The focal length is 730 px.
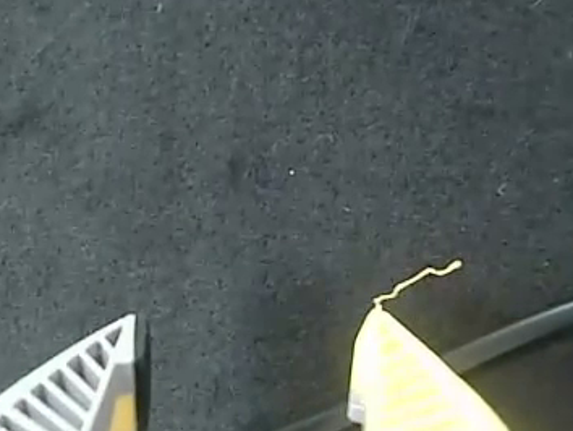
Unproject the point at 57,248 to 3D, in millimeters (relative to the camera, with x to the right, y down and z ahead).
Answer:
(-54, 8, 168)

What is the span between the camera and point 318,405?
6.15 inches

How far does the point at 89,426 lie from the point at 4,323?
77mm

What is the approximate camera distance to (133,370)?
4.57 inches

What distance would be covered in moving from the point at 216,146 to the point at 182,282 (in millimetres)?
32

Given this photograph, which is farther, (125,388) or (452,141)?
(452,141)

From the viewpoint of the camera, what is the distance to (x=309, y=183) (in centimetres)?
16.6

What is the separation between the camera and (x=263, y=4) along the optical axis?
0.576ft

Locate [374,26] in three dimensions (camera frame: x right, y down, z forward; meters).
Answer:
(0.020, -0.043, 0.172)

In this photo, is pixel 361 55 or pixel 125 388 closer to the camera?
pixel 125 388

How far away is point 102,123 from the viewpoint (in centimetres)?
17.3

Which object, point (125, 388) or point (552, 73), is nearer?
point (125, 388)

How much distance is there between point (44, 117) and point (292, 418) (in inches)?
3.62

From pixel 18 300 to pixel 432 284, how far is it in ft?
0.306

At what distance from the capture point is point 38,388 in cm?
10.7

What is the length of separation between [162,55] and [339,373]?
0.276 feet

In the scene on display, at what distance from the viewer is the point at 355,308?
0.159 m

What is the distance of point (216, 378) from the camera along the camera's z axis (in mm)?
159

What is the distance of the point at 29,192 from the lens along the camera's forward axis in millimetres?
172

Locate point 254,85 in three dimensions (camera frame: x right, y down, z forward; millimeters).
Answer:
(-7, -30, 172)

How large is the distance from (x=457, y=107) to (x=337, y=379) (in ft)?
0.209
